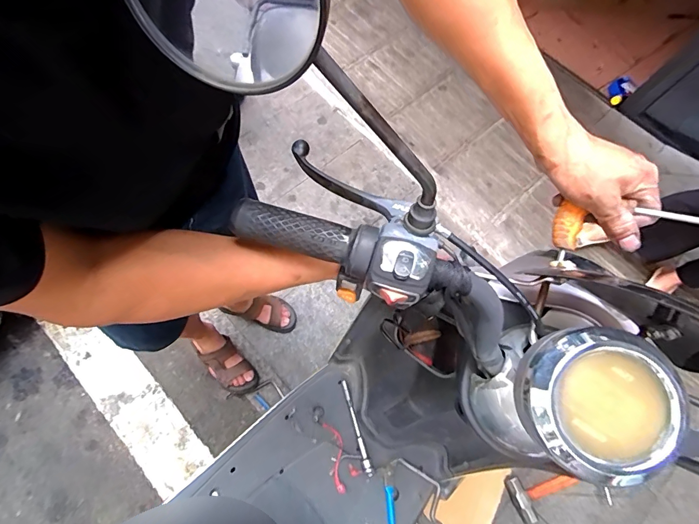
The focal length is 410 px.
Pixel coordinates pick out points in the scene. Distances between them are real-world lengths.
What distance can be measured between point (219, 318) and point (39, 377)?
1.692 ft

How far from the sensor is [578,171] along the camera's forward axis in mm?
388

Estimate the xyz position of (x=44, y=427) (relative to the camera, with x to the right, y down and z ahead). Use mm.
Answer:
(-832, 450, 1064)

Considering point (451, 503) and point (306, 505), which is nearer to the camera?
point (306, 505)

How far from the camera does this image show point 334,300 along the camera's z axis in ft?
4.386

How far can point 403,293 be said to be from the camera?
0.330m

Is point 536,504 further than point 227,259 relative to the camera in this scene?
Yes

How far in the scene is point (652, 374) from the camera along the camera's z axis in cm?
32.3

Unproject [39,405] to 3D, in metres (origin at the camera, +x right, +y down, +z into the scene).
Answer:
(-0.864, 0.401, 1.087)

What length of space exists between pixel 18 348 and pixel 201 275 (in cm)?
113.0

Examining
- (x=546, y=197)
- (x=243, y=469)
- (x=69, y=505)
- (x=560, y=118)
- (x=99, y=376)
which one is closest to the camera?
(x=560, y=118)

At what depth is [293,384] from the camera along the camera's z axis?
123.7 centimetres

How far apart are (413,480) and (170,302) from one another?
2.579 ft

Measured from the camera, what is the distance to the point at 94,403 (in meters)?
1.097

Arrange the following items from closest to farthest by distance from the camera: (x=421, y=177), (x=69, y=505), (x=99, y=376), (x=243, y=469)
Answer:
(x=421, y=177) < (x=243, y=469) < (x=69, y=505) < (x=99, y=376)

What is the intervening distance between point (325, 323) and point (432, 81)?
1214 millimetres

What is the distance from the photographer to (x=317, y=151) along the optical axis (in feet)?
5.175

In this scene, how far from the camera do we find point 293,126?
1.610 metres

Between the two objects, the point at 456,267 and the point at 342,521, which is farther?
the point at 342,521

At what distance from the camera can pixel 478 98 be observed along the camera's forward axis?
1.752 meters

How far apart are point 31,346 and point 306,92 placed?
1.296 m

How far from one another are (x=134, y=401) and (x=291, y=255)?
1.004 m

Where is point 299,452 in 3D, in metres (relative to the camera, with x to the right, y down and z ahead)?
(-0.111, 0.414, 0.881)
